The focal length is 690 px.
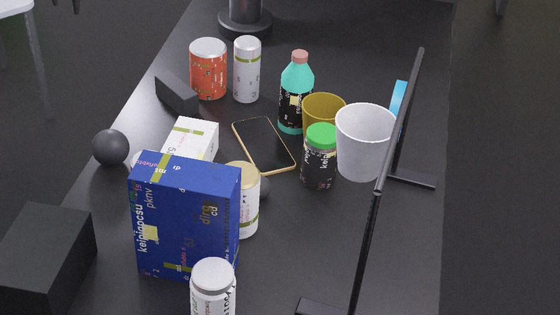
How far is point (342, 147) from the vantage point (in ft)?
3.182

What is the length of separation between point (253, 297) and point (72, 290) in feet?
0.874

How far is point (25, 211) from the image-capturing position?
101.9cm

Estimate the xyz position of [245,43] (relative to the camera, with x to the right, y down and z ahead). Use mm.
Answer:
(-66, -220, 1324)

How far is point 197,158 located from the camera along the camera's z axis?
3.864ft

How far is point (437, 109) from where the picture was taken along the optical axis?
142.9 centimetres

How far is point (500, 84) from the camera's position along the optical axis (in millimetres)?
2759

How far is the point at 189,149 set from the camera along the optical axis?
1193 mm

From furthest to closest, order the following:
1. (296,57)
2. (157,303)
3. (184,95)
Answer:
(184,95) → (296,57) → (157,303)

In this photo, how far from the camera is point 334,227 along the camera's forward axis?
45.65 inches

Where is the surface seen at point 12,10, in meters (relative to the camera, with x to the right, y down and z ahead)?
(-0.814, -0.447, 2.095)

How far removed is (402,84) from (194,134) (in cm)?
38.7

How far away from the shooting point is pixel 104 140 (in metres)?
1.195

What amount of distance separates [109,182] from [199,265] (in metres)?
0.353

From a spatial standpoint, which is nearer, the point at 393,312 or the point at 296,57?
the point at 393,312

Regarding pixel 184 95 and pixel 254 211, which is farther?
pixel 184 95

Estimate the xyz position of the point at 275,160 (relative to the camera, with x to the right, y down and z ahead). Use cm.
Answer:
(-0.9, 0.5, 126.6)

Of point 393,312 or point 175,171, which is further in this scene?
point 393,312

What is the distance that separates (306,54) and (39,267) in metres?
0.595

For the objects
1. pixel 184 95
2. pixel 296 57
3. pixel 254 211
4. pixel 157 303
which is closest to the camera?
pixel 157 303

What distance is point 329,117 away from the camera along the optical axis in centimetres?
130.8

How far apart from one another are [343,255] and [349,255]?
0.010 meters

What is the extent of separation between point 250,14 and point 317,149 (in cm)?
51.2
